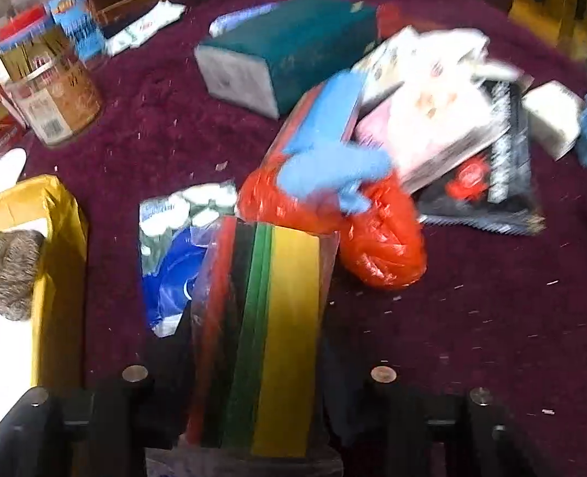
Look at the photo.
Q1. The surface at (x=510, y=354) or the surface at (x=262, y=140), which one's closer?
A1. the surface at (x=510, y=354)

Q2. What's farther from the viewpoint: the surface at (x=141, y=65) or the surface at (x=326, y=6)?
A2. the surface at (x=141, y=65)

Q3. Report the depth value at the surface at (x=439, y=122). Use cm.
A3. 14.8 cm

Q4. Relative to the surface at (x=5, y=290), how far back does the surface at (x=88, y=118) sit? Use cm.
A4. 14.0 cm

